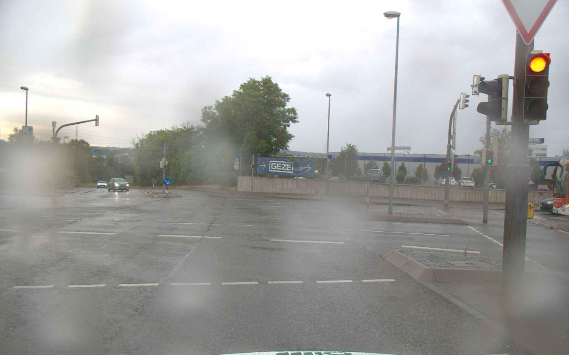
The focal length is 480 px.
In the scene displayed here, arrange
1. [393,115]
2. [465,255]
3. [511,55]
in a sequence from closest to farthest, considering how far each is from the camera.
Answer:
[511,55]
[465,255]
[393,115]

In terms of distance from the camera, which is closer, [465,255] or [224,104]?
[465,255]

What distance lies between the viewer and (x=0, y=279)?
6937 mm

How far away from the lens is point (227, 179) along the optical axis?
55.4 meters

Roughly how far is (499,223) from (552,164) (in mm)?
6812

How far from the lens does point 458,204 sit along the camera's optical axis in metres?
31.8

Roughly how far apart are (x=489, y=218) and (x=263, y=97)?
31545mm

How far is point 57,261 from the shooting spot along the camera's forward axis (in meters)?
8.52

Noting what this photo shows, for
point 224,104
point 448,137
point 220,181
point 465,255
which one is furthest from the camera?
point 220,181

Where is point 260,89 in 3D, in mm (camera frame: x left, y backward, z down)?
(2987, -49036, -8311)

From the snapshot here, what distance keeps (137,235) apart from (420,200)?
24874 millimetres

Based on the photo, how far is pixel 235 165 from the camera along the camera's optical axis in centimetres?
4725

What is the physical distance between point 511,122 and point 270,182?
38.0 meters

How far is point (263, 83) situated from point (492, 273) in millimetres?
43653

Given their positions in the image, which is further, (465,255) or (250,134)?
(250,134)

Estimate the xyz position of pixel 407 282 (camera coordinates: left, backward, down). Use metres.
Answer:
(-1.73, -7.01, 1.50)

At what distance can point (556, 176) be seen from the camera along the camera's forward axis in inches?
885

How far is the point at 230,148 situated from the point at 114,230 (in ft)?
126

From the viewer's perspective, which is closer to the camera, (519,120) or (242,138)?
(519,120)

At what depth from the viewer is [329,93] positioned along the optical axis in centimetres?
3883

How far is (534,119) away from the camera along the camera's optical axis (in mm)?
6089

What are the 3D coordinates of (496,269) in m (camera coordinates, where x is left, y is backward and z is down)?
(-3.26, -7.50, 1.43)

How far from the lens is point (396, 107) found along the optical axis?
1990cm
